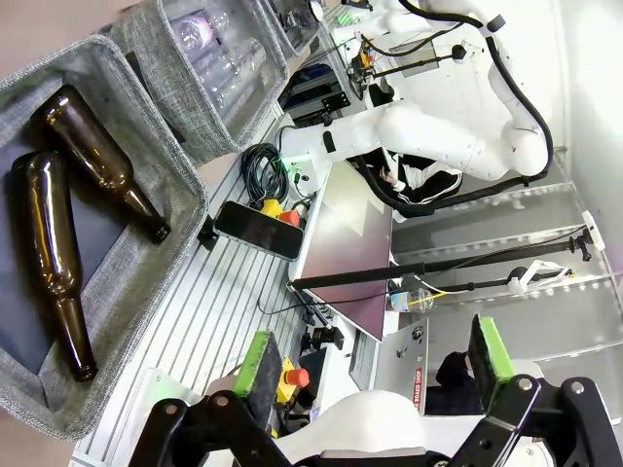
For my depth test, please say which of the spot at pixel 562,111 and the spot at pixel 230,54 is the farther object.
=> The spot at pixel 562,111
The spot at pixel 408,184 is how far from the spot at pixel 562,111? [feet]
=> 7.0 ft
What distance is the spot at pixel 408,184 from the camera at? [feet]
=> 8.2 ft
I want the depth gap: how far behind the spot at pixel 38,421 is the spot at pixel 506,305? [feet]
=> 8.1 ft
